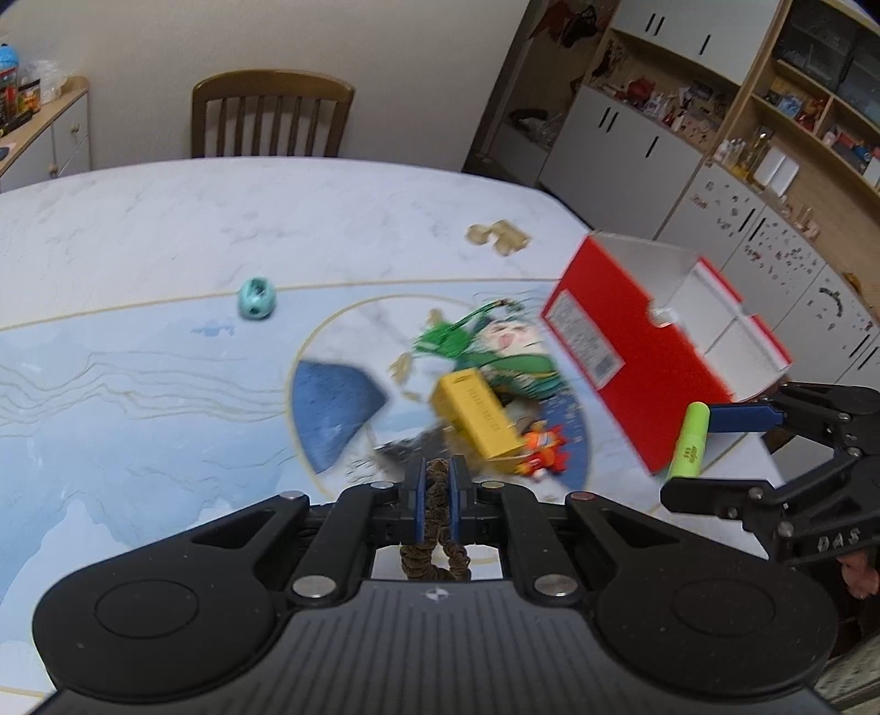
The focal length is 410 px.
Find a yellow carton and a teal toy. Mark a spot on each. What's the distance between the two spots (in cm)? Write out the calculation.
Yellow carton: at (462, 398), depth ≈ 28.3 cm
Teal toy: at (258, 293), depth ≈ 30.6 cm
Offset in the image plane ≈ 18.0 cm
Depth offset = 30.6 - 28.3 = 2.3 cm
Straight-line distance = √(offset in the image plane² + depth offset²) = √(18.0² + 2.3²) = 18.1 cm
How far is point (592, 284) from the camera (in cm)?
36.5
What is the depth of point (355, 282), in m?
0.381
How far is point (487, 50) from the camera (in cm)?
106.9
